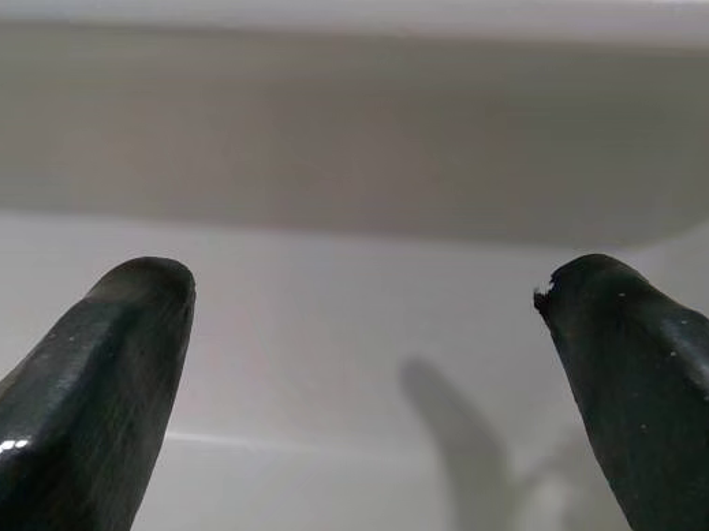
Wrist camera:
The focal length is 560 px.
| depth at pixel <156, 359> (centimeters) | 7.4 |
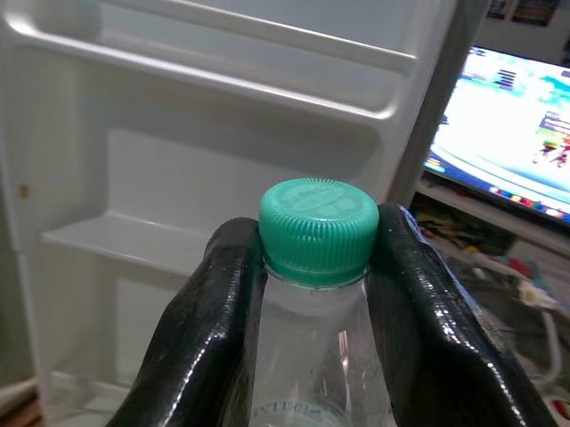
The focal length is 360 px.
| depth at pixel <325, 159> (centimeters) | 35.0 |
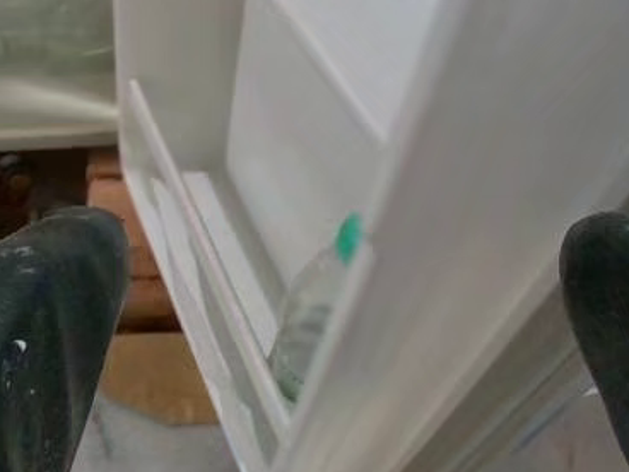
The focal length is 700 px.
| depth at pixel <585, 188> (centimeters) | 23.7 |
